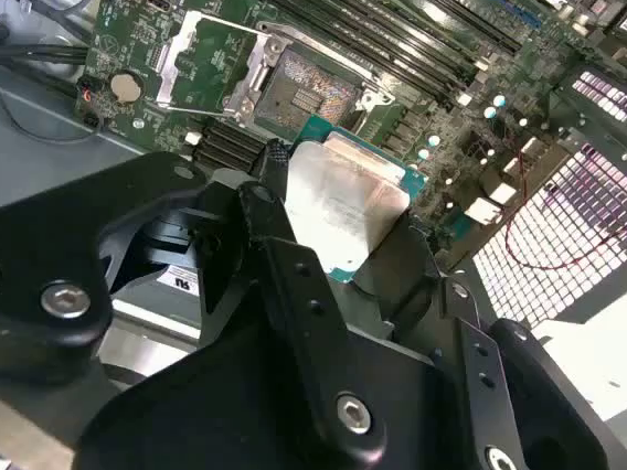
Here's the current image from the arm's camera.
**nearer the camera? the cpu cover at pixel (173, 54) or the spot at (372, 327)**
cpu cover at pixel (173, 54)

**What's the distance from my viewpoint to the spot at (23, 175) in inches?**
9.8

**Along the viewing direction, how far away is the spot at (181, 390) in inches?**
2.5

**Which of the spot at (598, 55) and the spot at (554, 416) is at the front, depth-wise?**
spot at (554, 416)

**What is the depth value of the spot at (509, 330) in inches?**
4.3

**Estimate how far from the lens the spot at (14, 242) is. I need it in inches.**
2.5

